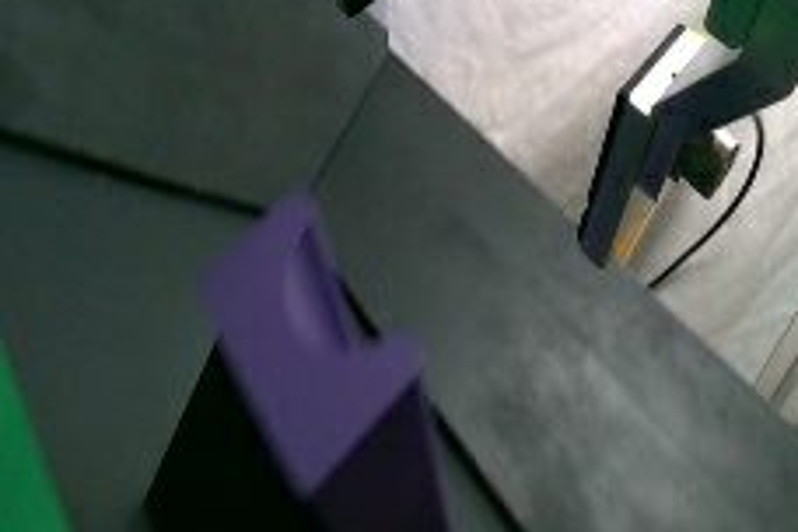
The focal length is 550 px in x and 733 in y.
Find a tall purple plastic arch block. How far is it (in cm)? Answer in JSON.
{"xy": [348, 421], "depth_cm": 12.5}
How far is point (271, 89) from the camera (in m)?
0.49
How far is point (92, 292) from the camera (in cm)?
27.9
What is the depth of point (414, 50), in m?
0.74
